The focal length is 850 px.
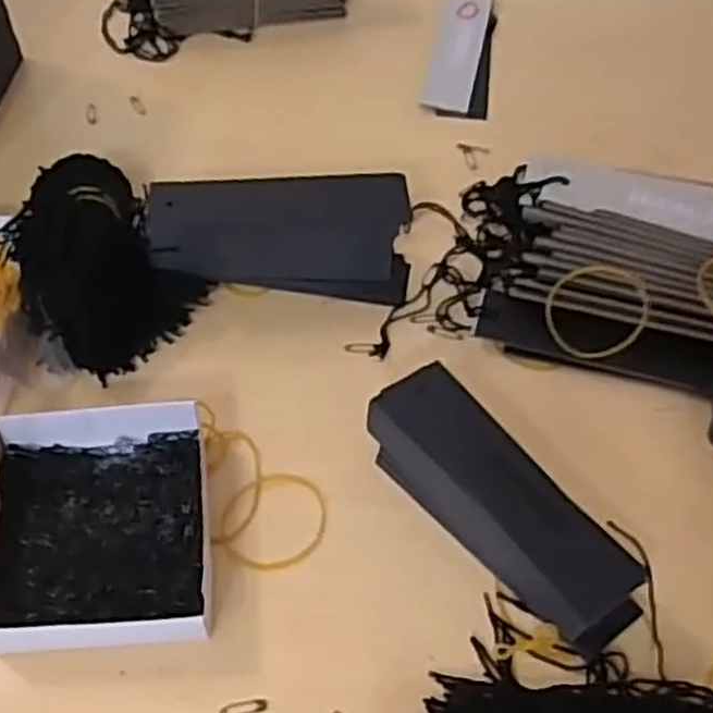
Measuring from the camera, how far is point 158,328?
43.7 cm

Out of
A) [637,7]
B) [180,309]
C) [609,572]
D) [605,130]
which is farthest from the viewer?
[637,7]

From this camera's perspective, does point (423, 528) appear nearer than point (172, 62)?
Yes

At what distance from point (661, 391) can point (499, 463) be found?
0.103 meters

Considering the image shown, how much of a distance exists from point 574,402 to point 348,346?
0.112 meters

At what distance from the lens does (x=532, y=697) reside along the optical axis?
1.096 feet

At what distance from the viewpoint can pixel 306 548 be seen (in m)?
0.371

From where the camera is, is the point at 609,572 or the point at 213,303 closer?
the point at 609,572

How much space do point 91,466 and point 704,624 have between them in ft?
0.899

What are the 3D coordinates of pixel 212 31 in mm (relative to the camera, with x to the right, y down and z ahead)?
(-99, -218, 590)

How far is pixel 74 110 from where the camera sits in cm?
54.3

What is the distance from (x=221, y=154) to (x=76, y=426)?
21.8cm

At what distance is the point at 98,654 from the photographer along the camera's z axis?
1.103 ft

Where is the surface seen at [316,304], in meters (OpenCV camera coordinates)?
(-0.023, -0.027, 0.459)

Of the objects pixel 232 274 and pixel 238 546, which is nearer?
pixel 238 546

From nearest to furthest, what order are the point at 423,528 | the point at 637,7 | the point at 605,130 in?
the point at 423,528, the point at 605,130, the point at 637,7

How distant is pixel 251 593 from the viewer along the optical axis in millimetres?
358

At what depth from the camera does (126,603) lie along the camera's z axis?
0.340 metres

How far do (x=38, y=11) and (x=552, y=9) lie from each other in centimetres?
35.2

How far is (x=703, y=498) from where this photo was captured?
39.3cm

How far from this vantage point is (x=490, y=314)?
0.448 meters

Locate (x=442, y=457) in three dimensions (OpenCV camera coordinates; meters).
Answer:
(0.035, 0.043, 0.364)

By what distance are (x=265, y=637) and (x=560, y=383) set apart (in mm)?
190
